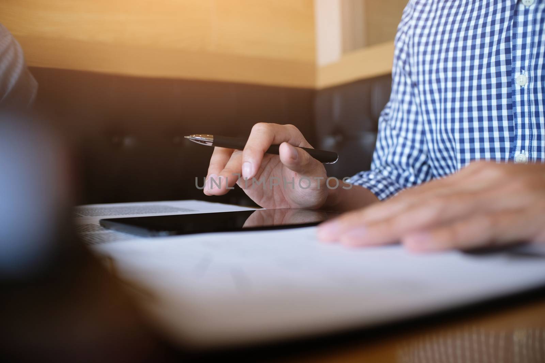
Q1. How much length does the black ballpoint pen have? Reply in plain English.
A1. close to 0.149 m

